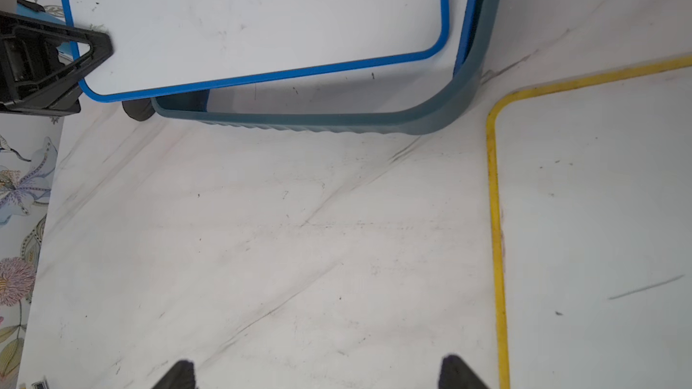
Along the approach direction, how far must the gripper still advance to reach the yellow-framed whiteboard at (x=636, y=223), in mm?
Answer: Projected onto the approach axis, the distance from the fingertips to the yellow-framed whiteboard at (x=636, y=223) comes to 102 mm.
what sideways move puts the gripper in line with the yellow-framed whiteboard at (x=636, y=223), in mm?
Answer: Laterally, the yellow-framed whiteboard at (x=636, y=223) lies away from the gripper tips by 188 mm right.
